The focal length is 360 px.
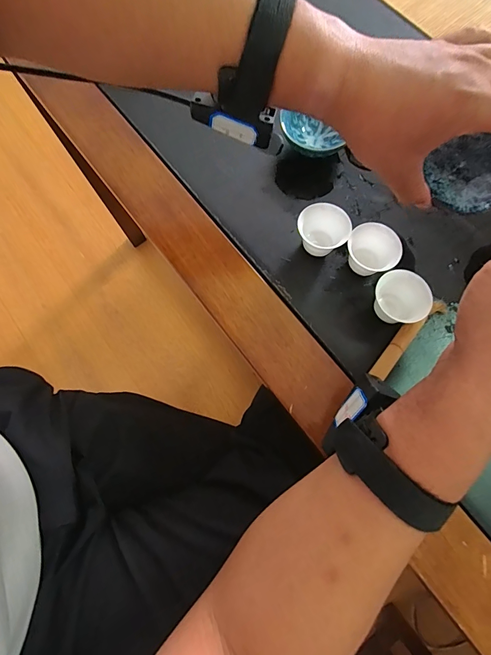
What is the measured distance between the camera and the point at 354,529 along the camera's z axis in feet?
0.71

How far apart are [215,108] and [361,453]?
283mm

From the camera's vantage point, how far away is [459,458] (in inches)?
7.62

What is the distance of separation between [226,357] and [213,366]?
0.05 meters

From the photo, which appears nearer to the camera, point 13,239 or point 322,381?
point 322,381

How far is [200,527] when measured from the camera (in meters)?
0.34

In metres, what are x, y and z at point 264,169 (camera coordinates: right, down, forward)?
(0.022, -0.184, 0.420)

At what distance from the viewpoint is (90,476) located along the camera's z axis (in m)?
0.40

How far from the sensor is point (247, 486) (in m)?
0.35

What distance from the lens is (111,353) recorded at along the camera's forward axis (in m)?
1.10

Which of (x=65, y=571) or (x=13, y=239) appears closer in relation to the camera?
(x=65, y=571)

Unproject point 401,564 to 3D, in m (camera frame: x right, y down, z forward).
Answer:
(0.096, 0.146, 0.221)

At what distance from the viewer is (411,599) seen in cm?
90.4

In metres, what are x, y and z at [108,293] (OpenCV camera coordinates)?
(-0.439, -0.108, 1.147)

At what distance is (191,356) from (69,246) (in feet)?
1.84

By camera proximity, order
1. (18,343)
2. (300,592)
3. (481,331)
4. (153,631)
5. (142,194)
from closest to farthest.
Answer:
(481,331) < (300,592) < (153,631) < (142,194) < (18,343)

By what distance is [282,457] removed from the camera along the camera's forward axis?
361 millimetres

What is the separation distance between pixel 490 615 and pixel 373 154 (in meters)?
0.37

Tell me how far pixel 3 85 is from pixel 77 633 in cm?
165.6

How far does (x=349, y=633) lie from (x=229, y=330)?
246mm

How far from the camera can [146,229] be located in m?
0.40

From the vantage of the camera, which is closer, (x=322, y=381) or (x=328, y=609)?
(x=328, y=609)

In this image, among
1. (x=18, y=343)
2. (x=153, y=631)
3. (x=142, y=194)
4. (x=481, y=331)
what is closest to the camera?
(x=481, y=331)
